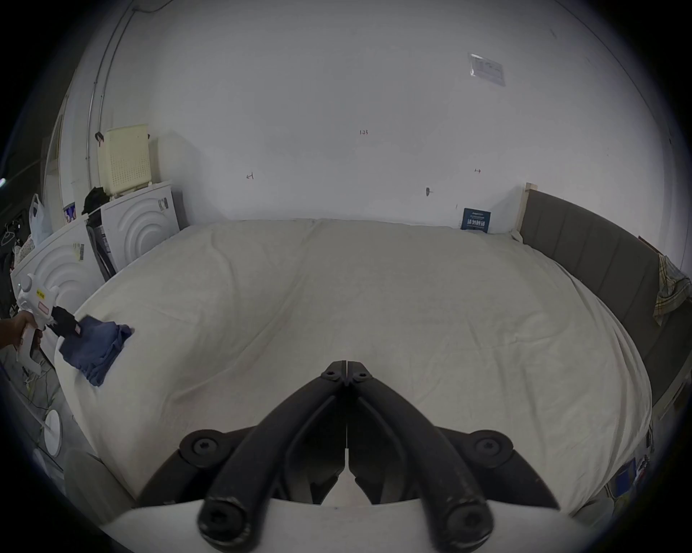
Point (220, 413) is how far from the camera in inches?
8.6 inches
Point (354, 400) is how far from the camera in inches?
3.4 inches
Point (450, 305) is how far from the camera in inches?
16.9 inches
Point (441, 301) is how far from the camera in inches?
17.4 inches
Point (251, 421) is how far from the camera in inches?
8.6 inches
